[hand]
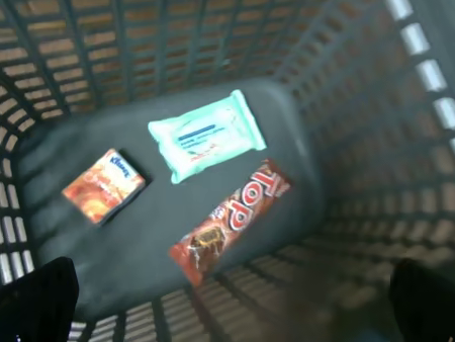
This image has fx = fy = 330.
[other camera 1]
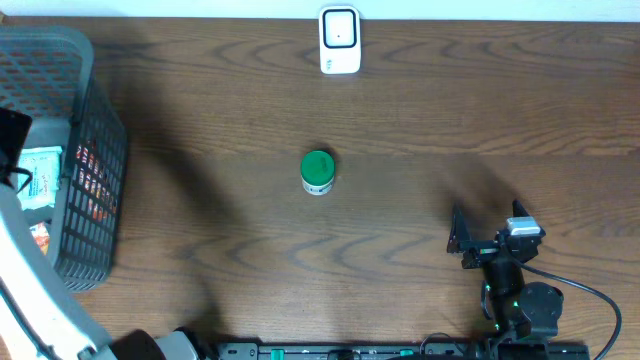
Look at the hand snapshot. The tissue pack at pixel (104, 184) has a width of 7.0 cm.
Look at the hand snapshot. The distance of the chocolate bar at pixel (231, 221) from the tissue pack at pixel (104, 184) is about 15.1 cm.
